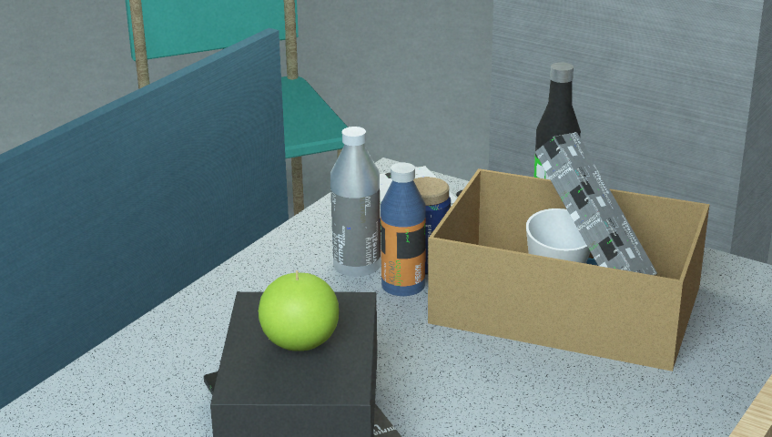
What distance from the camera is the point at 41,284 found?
5.730 ft

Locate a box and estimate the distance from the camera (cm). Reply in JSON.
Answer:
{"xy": [593, 205], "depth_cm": 152.9}

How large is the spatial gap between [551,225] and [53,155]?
655mm

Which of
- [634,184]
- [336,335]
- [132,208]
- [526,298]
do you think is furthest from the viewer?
[634,184]

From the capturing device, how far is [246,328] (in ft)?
4.552

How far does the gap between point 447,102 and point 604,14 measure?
5.099ft

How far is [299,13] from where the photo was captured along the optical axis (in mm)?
5137

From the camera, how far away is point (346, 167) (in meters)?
1.636

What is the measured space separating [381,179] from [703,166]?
1.133m

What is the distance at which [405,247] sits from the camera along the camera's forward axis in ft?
5.317

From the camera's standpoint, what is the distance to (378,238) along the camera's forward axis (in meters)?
1.693

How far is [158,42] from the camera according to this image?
3145mm

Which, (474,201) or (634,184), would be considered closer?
(474,201)

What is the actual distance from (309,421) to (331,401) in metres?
0.031

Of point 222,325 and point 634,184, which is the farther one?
point 634,184

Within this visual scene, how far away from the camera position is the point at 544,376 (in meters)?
1.497

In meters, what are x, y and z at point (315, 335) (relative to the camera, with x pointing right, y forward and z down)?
(-0.071, 1.314, 0.118)

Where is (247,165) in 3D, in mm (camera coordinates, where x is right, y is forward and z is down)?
(-221, 2068, -85)
